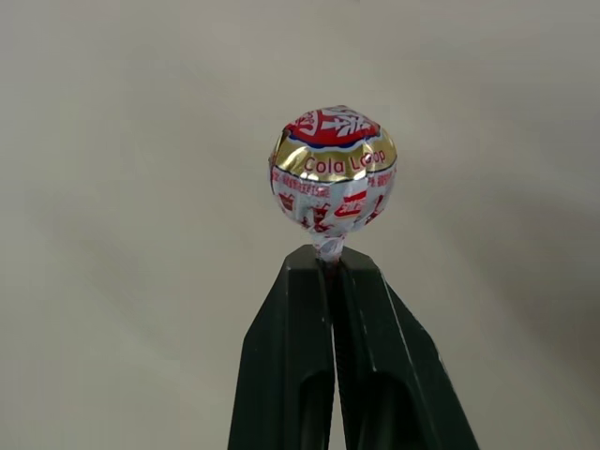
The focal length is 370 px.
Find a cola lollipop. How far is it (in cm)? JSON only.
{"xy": [332, 169], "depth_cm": 7.5}
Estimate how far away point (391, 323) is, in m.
0.066
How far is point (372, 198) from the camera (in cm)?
7.9
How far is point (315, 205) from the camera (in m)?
0.078
